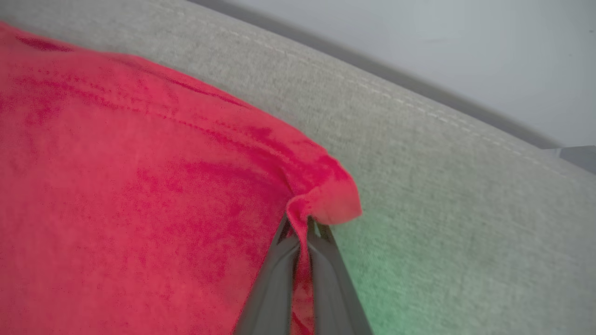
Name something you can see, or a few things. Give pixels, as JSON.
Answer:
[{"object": "garment", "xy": [326, 200]}]

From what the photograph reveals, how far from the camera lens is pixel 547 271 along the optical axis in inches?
6.05

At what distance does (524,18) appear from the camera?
0.444ft
